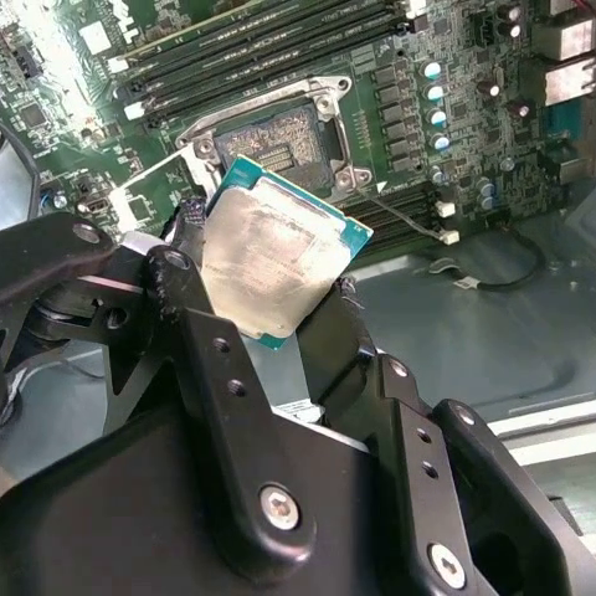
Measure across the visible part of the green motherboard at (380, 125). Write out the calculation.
True size ~ 31.7 cm
Edge pixels: (10, 125), (580, 125)
Size in pixels = 580 - 10 = 570 px
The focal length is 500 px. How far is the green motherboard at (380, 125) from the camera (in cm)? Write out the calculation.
Depth = focal length * true size / size in pixels = 500 * 31.7 / 570 = 27.8 cm
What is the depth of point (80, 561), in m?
0.052
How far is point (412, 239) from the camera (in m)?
0.317
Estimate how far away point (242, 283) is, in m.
0.148
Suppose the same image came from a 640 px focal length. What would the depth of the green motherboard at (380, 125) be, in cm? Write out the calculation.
Depth = focal length * true size / size in pixels = 640 * 31.7 / 570 = 35.6 cm
